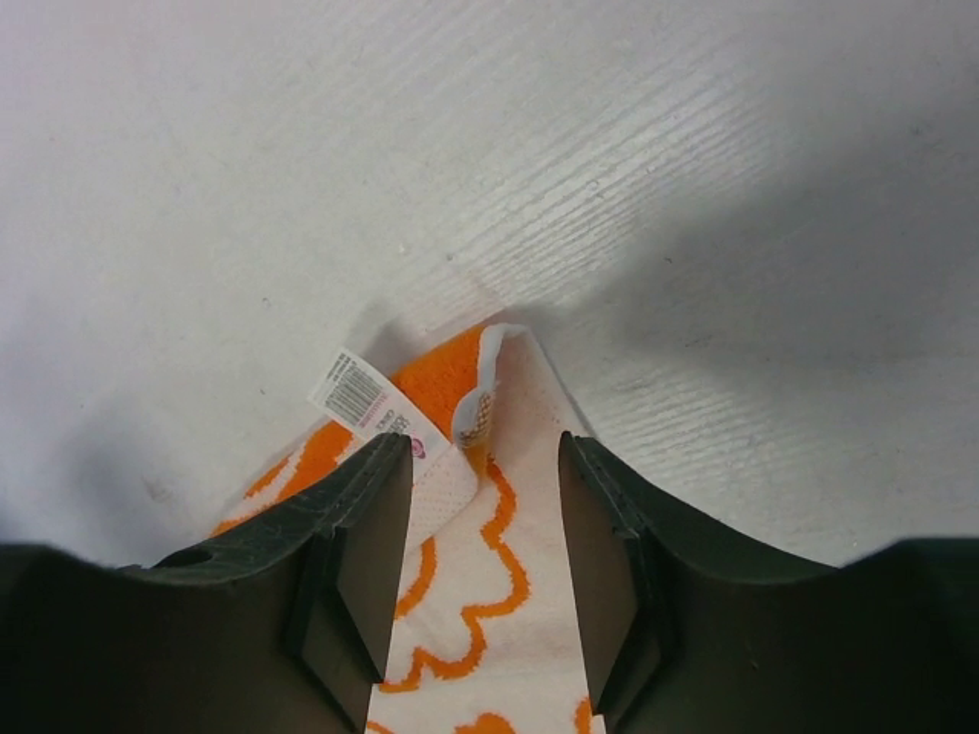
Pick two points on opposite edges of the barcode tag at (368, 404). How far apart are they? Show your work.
True size ≈ 4.7 cm
Endpoints: (325, 373), (437, 456)
Size in pixels = √((437 − 325)² + (456 − 373)²) = 139 px
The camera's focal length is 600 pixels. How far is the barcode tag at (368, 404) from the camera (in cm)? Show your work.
Distance = focal length × true size ÷ size in pixels = 600 × 4.7 ÷ 139 = 20.3 cm
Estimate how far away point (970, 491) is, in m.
0.150
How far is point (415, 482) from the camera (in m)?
0.211
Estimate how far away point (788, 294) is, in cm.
15.2
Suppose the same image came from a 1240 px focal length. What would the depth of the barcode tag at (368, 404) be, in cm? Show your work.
Distance = focal length × true size ÷ size in pixels = 1240 × 4.7 ÷ 139 = 41.9 cm
